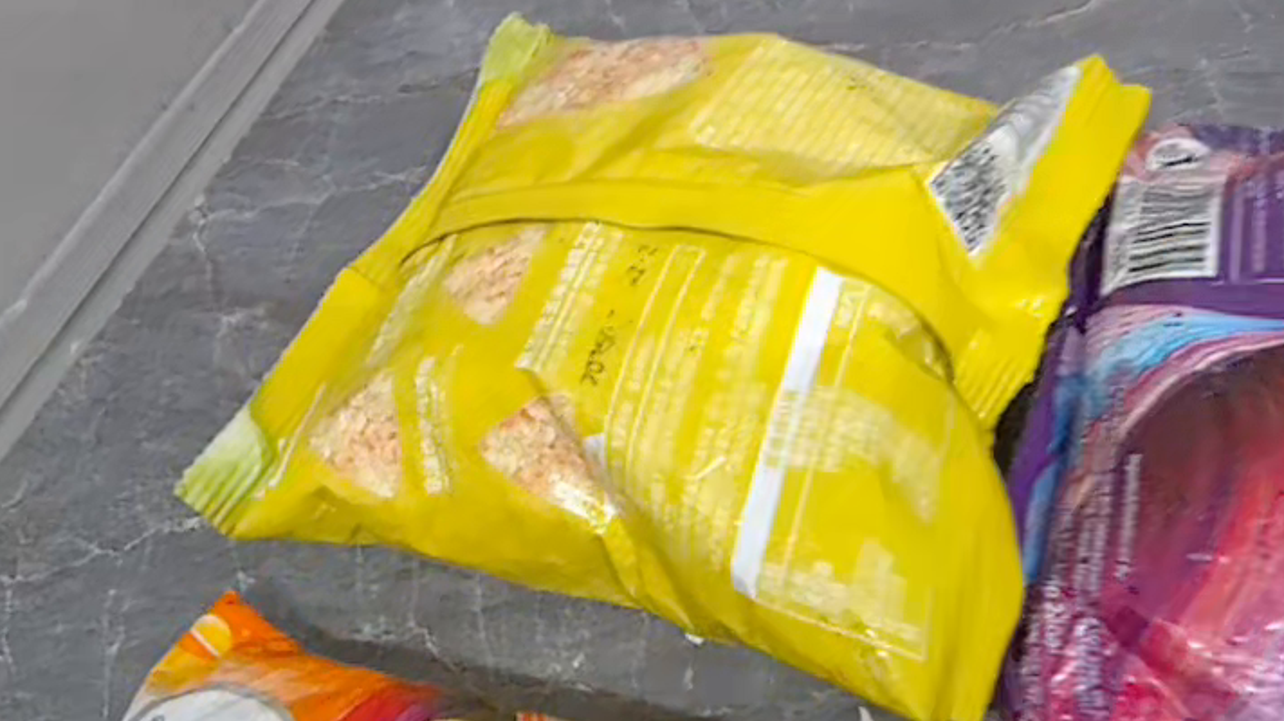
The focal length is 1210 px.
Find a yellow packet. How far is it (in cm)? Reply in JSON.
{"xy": [677, 346], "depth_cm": 17.7}
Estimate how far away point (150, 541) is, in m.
0.232
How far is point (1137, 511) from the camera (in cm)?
17.3
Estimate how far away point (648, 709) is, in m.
0.197
